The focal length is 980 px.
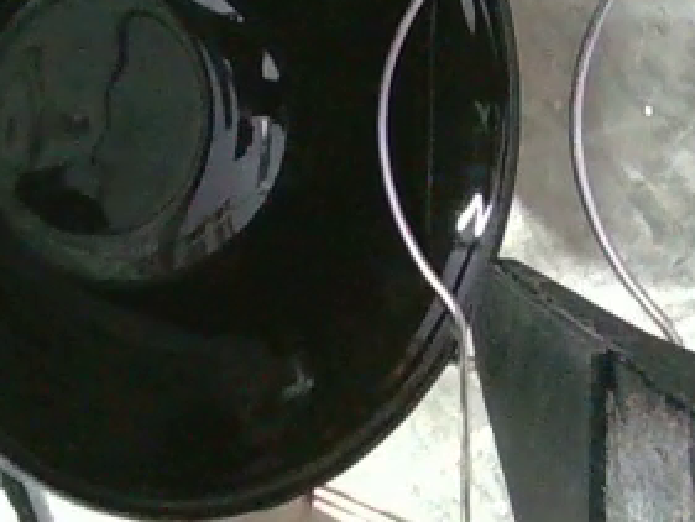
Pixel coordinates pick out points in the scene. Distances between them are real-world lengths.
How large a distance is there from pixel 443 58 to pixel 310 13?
2.6cm

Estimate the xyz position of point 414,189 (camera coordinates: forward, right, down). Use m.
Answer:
(0.170, 0.011, -0.013)

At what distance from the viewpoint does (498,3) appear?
15.6cm

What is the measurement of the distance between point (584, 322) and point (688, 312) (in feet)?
0.313

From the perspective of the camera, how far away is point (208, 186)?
0.177m

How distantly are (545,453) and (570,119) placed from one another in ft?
0.331

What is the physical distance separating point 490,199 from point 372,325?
0.094 feet

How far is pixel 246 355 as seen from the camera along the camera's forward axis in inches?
6.53

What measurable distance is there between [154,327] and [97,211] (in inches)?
0.90

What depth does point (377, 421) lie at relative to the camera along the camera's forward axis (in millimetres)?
157

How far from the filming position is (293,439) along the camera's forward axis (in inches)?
6.12

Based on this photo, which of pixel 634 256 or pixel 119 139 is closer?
pixel 119 139

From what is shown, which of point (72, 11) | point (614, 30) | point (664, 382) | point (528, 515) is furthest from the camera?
point (614, 30)

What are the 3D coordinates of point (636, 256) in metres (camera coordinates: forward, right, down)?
(0.205, 0.057, -0.002)

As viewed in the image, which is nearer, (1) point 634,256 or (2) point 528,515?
(2) point 528,515

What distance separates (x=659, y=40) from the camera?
0.628ft

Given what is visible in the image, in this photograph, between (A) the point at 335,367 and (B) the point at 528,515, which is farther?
(A) the point at 335,367

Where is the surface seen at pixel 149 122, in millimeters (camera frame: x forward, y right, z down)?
(171, -36, -25)

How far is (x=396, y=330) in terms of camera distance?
6.48 inches

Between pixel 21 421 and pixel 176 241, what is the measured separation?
52 mm

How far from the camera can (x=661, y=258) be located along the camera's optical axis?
201mm

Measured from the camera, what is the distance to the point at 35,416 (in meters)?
0.133

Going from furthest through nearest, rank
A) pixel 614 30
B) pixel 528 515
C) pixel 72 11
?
1. pixel 614 30
2. pixel 72 11
3. pixel 528 515
